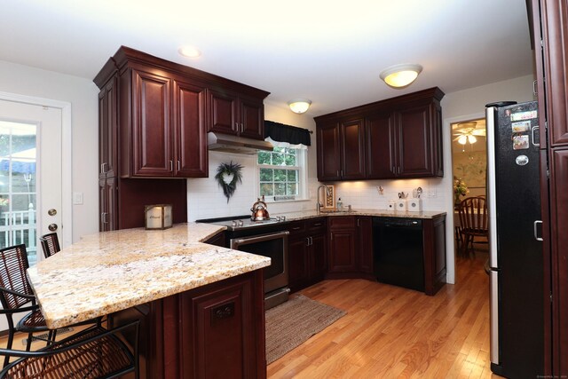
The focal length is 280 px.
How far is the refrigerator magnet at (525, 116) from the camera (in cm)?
170.4
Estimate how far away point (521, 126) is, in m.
1.714
